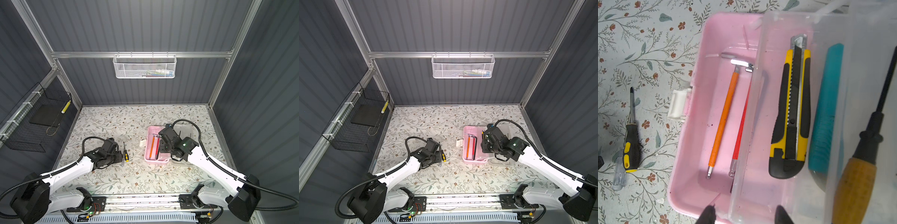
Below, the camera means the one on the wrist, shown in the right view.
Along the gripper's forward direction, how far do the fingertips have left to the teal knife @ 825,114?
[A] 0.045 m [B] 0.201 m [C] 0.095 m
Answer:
C
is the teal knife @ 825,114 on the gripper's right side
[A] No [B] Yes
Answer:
B
